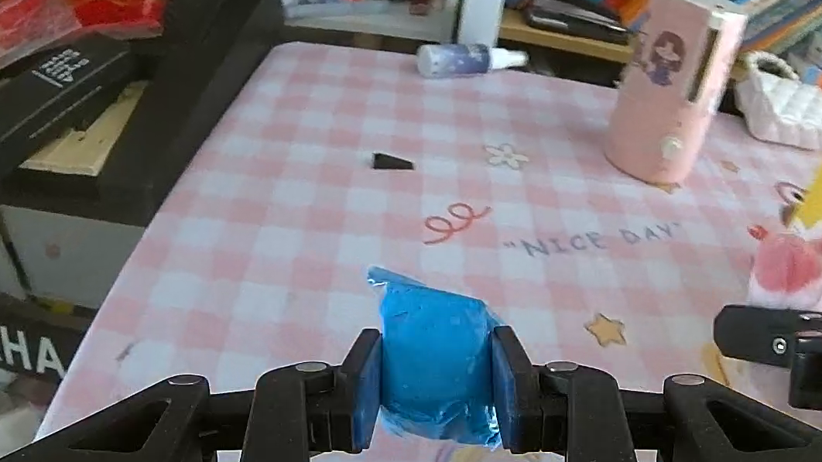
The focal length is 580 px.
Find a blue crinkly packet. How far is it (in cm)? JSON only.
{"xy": [431, 356], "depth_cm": 12.2}
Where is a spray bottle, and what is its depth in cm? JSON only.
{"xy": [470, 59], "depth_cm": 58.5}
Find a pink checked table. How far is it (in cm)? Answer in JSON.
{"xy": [325, 162], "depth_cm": 44.0}
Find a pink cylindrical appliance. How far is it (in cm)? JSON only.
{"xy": [673, 85], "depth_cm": 43.3}
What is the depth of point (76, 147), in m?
0.385
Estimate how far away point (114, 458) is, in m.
0.064
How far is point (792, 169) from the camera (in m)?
0.569
